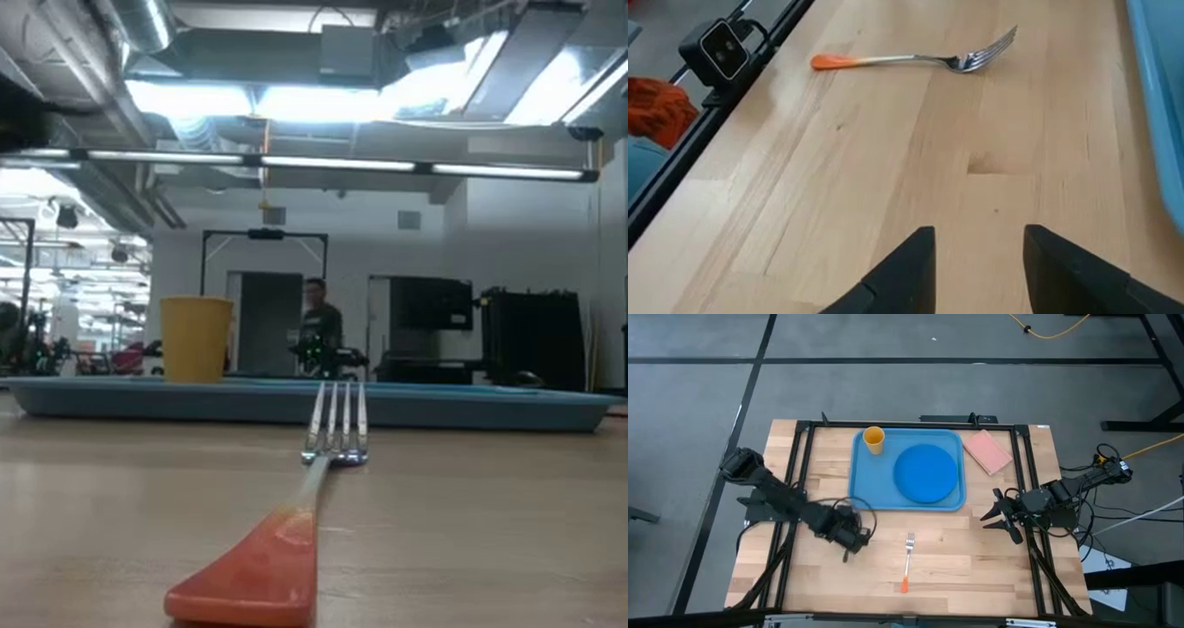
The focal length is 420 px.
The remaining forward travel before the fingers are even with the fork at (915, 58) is 282 millimeters.
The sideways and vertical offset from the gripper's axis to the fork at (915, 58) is 38 millimeters left and 25 millimeters up.
